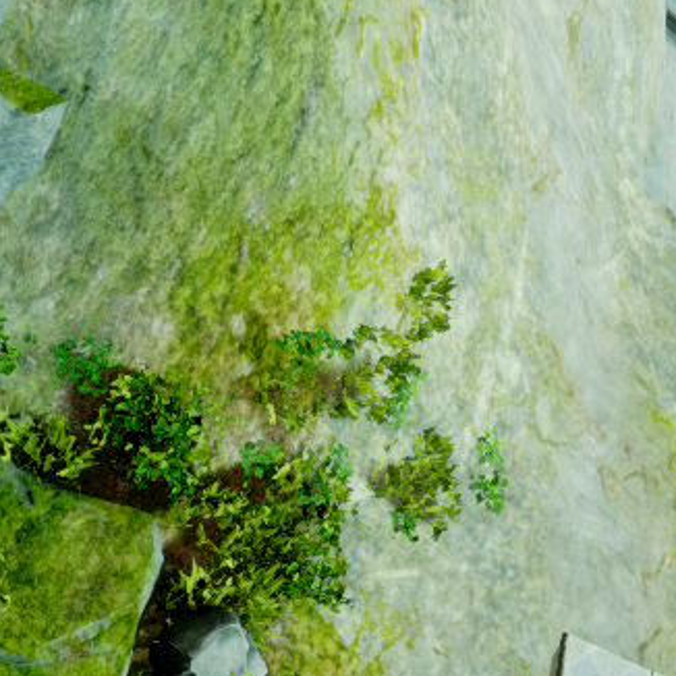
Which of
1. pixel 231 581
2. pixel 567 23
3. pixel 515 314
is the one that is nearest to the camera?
pixel 231 581

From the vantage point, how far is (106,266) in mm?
6930

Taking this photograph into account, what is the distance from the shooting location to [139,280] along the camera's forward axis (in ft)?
22.8

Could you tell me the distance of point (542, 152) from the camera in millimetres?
10897

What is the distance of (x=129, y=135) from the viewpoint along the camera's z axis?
6.40 m

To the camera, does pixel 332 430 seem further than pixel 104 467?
Yes

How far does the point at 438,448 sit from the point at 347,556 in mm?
1899

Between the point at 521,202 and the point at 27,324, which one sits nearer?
the point at 27,324

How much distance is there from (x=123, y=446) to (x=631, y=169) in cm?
1402

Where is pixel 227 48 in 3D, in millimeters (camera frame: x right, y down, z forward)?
(-881, -2459, 6018)

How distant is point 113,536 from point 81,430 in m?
1.30

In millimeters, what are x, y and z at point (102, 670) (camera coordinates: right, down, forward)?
(-1864, 2740, 5842)

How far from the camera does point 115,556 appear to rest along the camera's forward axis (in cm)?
625

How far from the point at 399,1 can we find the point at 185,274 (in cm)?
377

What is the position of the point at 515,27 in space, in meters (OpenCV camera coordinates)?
(2.79, -4.82, 10.12)

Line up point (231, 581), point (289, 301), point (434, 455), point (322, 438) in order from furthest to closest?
point (434, 455)
point (322, 438)
point (289, 301)
point (231, 581)

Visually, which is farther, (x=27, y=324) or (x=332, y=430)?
(x=332, y=430)

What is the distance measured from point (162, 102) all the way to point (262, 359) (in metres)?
2.80

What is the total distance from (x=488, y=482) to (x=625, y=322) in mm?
5310

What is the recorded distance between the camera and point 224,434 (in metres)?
7.71

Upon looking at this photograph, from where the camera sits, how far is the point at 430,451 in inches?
353

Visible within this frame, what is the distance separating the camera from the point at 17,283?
23.2 ft

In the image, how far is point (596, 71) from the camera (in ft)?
48.2
